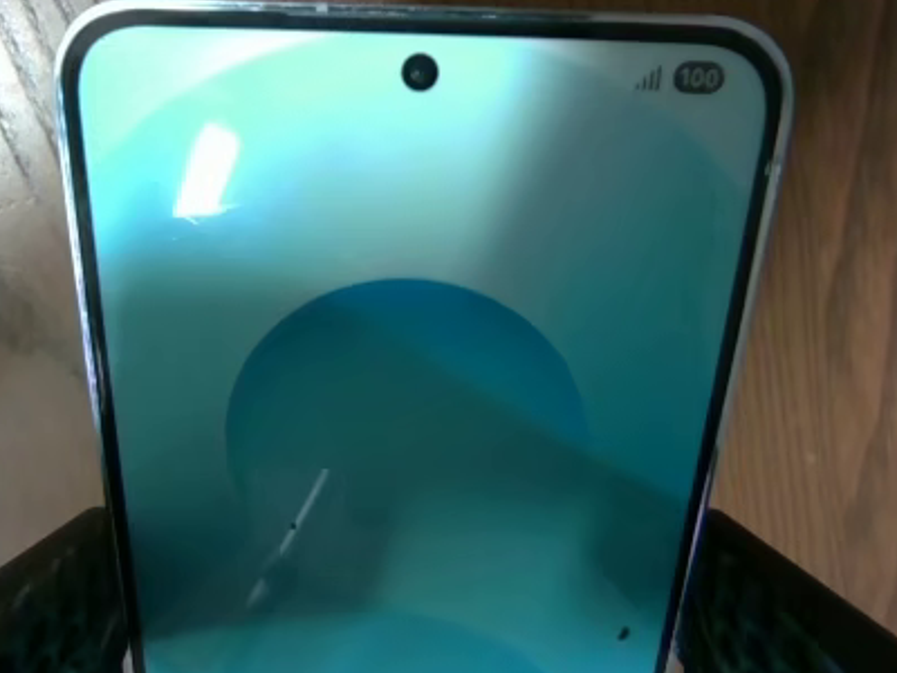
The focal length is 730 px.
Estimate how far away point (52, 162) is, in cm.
16.3
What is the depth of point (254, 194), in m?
0.07
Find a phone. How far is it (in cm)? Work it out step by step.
Pixel: (420, 207)
Opposite edges: (86, 351), (736, 351)
Apparent size = 736 - 86 = 650 px
True size ~ 7.1 cm
Distance from the camera = focal length * true size / apparent size = 730 * 7.1 / 650 = 8.0 cm
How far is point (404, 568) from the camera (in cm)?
8.8
